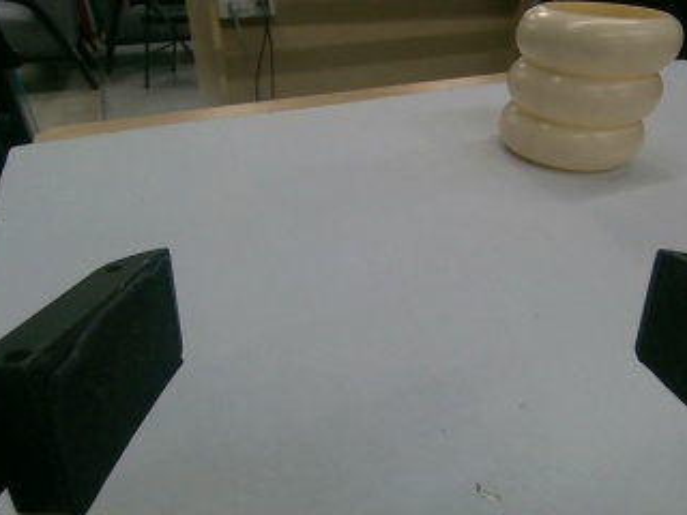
<question>Is the distance from the camera to pixel x=636, y=91 smaller than the distance from the camera to pixel x=466, y=320?</question>
<answer>No</answer>
<question>Pixel x=254, y=245 is how far from the camera?</question>
<answer>Maybe 0.255 metres.</answer>
<question>depth from camera for pixel x=179, y=131</question>
<answer>Looks like 0.393 metres.</answer>
<question>the depth at pixel x=301, y=269?</question>
<answer>Somewhere near 0.237 metres.</answer>
<question>Who's closer to the camera, pixel x=224, y=286 or pixel x=228, y=219?</question>
<answer>Pixel x=224, y=286 sits closer.</answer>
